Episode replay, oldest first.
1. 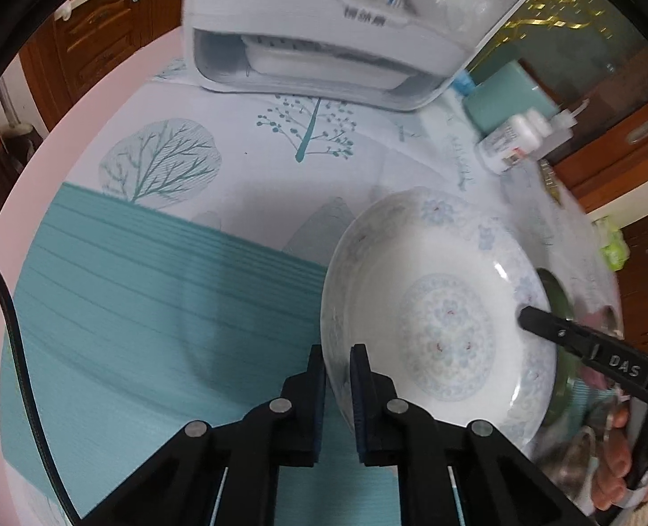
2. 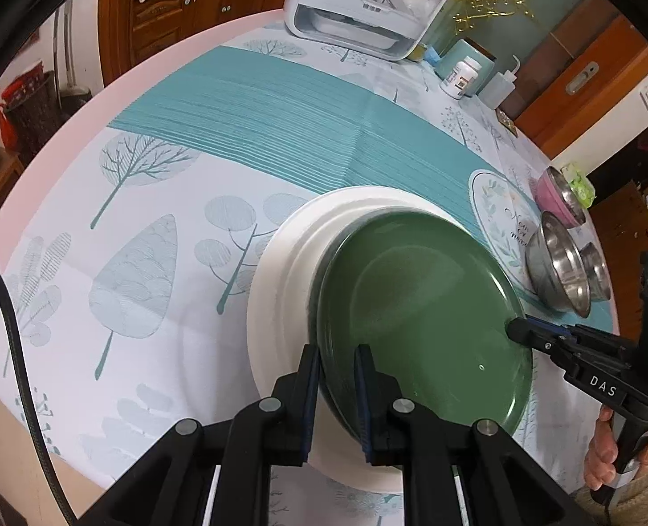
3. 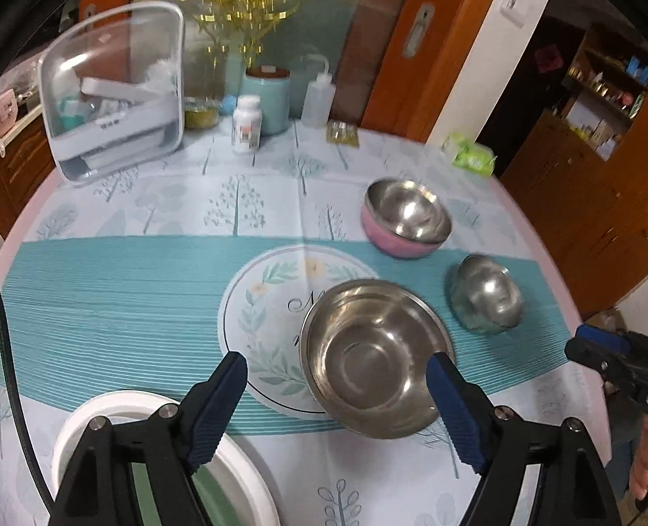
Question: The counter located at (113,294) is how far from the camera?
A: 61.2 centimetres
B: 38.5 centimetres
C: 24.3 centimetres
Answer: C

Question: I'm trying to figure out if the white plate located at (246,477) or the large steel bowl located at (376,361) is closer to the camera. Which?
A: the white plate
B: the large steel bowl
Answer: A

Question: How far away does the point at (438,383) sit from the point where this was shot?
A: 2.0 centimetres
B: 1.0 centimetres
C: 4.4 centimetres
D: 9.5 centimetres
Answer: D

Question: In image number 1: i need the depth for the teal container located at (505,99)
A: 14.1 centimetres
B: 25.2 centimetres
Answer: B

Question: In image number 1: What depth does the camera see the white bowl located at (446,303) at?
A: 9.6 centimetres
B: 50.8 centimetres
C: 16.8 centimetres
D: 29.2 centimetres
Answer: C

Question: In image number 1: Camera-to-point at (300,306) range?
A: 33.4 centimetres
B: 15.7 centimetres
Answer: B

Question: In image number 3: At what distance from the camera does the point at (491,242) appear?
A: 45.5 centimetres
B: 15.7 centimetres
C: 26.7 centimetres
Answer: A

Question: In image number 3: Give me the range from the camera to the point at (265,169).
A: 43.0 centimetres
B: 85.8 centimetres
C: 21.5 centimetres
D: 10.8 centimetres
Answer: A

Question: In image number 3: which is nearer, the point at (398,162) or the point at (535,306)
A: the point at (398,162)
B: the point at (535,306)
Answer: B

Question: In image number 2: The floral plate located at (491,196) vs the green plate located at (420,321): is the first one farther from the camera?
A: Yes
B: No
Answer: A

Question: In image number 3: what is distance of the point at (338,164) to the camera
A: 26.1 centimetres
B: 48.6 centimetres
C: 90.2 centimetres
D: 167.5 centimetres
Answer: B

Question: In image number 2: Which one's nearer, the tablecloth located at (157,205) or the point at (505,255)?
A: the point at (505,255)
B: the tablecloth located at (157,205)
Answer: B

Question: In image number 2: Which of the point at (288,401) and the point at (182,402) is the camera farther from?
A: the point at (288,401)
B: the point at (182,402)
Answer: B

